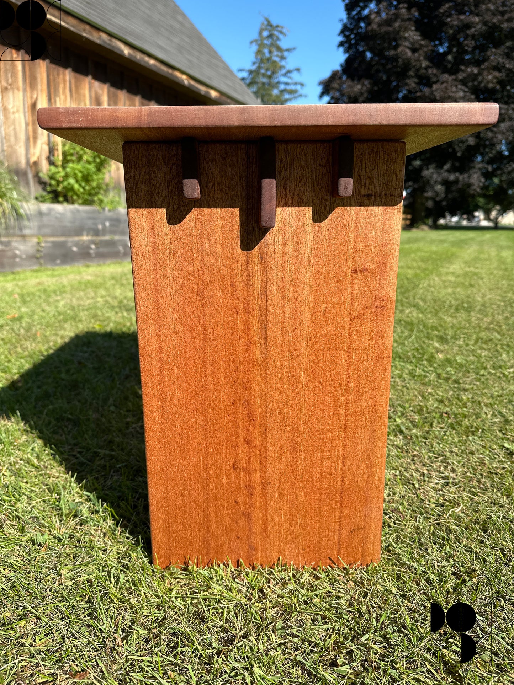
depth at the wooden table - 56.9 centimeters
